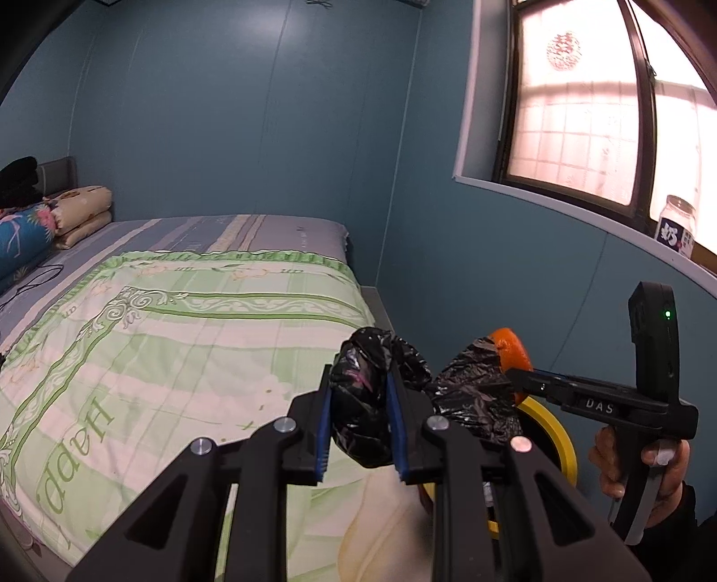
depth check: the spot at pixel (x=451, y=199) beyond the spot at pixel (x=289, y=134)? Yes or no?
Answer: No.
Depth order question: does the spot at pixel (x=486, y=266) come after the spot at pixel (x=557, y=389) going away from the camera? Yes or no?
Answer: Yes.
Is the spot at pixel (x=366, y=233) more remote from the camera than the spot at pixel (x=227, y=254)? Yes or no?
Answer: Yes.
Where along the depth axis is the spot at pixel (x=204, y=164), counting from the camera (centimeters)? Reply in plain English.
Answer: 139.5cm.
